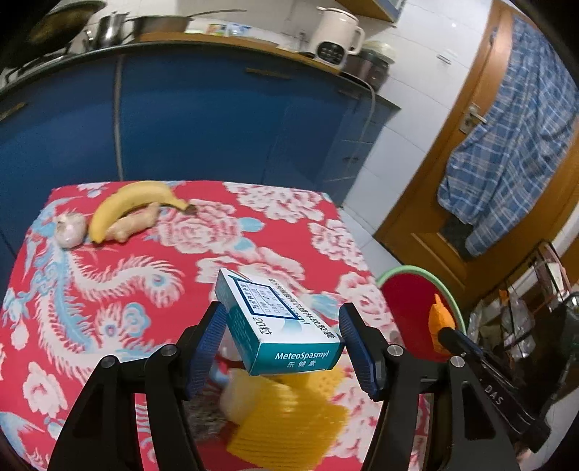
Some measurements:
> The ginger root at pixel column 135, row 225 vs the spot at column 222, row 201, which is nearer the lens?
the ginger root at pixel column 135, row 225
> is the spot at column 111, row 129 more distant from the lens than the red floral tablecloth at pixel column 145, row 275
yep
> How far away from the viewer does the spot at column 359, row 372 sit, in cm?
8.0 cm
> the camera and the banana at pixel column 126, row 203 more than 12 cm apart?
yep
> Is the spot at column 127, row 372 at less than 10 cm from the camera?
yep
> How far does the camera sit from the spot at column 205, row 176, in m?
0.589 m
